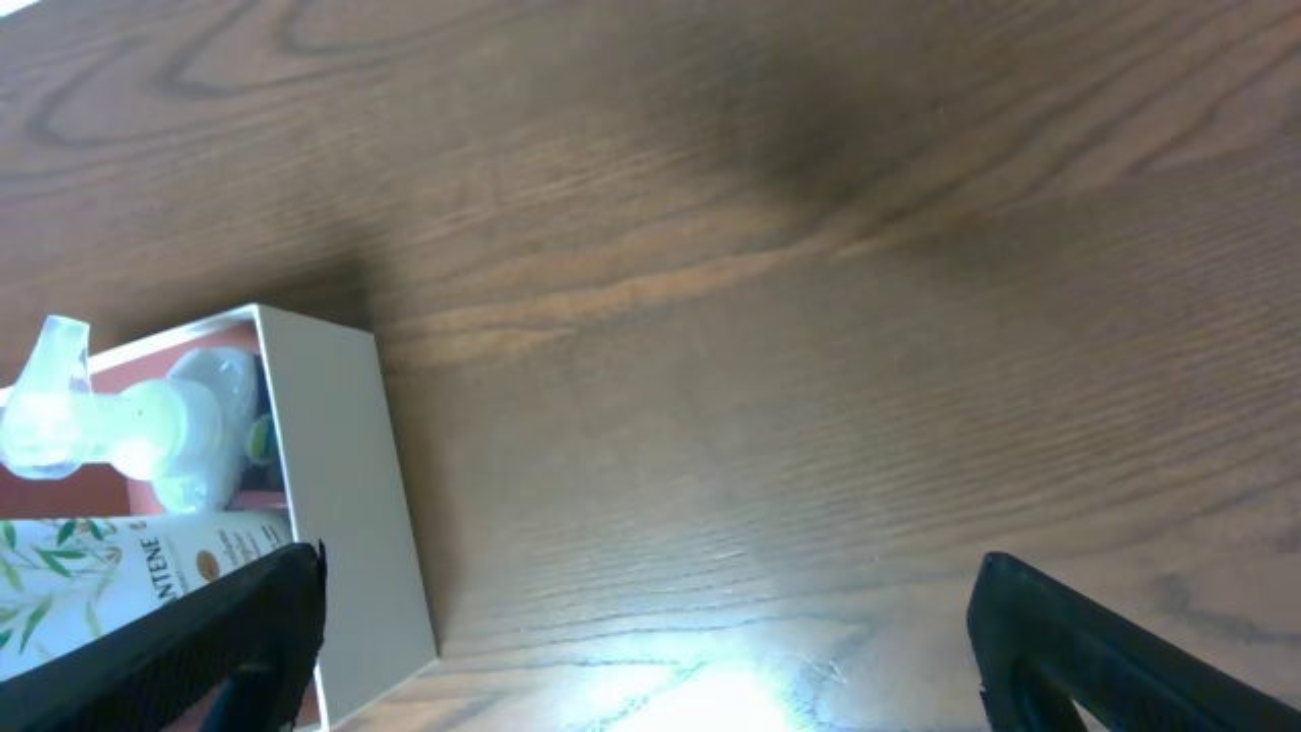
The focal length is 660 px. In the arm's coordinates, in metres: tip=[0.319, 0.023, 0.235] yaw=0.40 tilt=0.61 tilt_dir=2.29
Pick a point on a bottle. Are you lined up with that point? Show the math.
Bottle: at (122, 415)
Spot straight below the gripper: (750, 503)
Gap right in the picture ≈ -0.224 m
Gap up in the picture ≈ 0.035 m
Picture right, in the arm's axes = (cos(yaw), sin(yaw)) = (cos(0.40), sin(0.40)) = (0.921, 0.389)
Picture up, in the arm's axes = (-sin(yaw), cos(yaw)) = (-0.389, 0.921)
Move = gap right · picture right + gap up · picture up = -0.224 · (0.921, 0.389) + 0.035 · (-0.389, 0.921) = (-0.220, -0.055) m
Target = tip + move = (0.319, 0.023) + (-0.220, -0.055) = (0.099, -0.032) m
Distance to move = √((-0.220)² + (-0.055)²) = 0.227 m
Lined up (within 0.02 m)? 0.227 ≥ 0.02, so no
